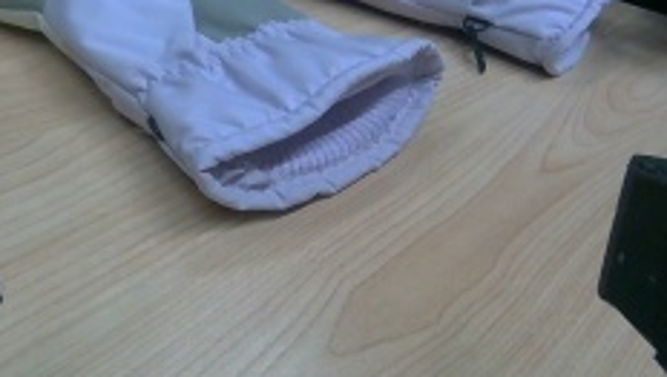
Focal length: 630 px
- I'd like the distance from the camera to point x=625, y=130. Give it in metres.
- 0.292 m.
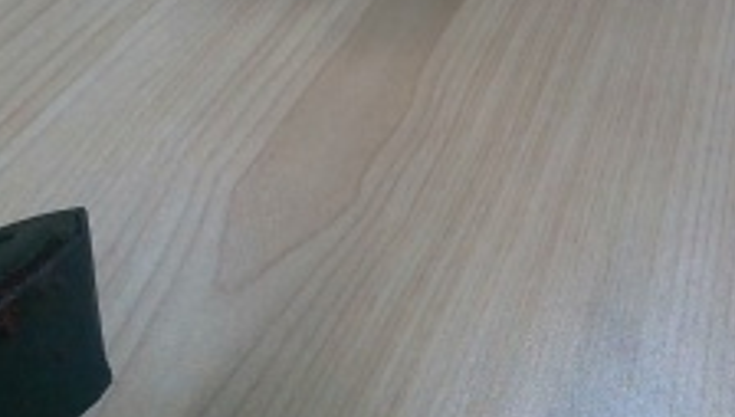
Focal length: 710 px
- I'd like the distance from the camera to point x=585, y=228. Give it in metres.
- 0.148 m.
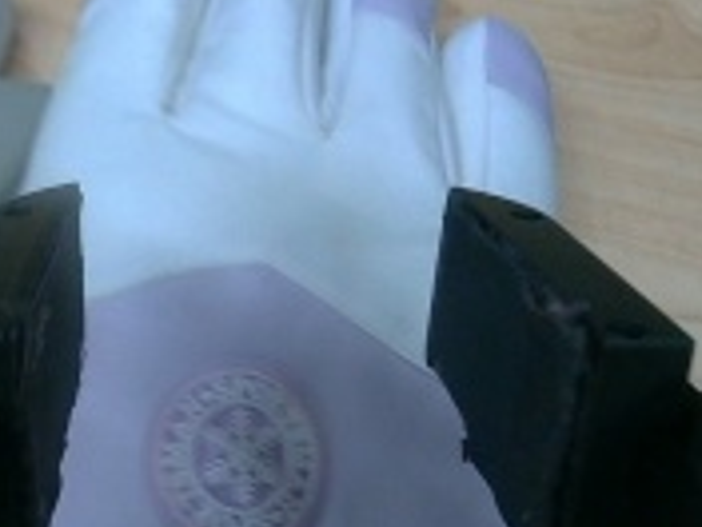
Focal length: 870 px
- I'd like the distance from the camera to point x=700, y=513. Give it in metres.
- 0.070 m.
